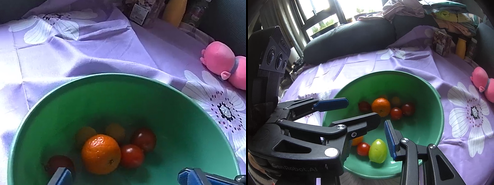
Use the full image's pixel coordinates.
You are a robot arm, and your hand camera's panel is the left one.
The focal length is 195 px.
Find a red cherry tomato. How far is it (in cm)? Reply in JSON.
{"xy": [132, 156], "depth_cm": 20.8}
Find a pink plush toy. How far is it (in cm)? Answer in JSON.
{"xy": [230, 65], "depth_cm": 43.2}
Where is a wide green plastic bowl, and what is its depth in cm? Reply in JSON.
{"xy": [211, 135], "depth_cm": 19.9}
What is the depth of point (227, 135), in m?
0.325
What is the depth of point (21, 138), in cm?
13.3
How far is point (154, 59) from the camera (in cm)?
39.4
